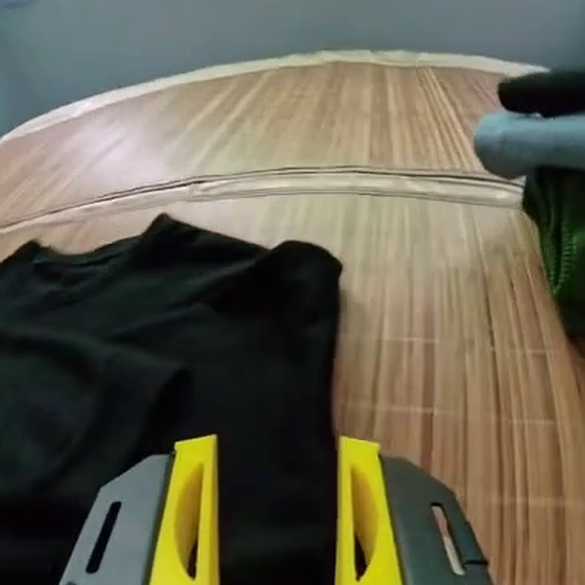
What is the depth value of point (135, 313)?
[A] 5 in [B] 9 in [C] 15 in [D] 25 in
C
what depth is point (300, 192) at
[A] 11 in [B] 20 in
B
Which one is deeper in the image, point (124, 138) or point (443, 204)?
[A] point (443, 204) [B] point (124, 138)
B
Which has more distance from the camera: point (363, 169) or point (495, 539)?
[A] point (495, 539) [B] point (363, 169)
B
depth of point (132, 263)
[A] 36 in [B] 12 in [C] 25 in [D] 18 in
D
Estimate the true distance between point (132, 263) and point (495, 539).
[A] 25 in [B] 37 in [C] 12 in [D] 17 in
D
